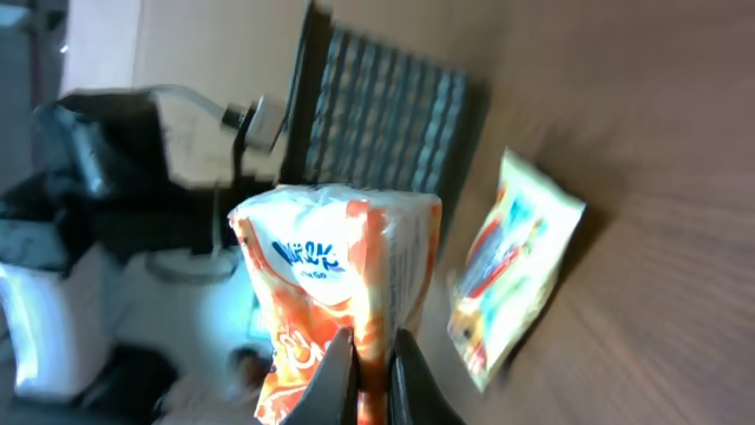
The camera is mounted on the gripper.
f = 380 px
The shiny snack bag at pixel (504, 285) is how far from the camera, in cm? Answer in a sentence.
The shiny snack bag at pixel (504, 285) sits 35.2 cm from the camera.
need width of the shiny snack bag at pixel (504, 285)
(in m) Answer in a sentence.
The real-world width of the shiny snack bag at pixel (504, 285) is close to 0.084 m.
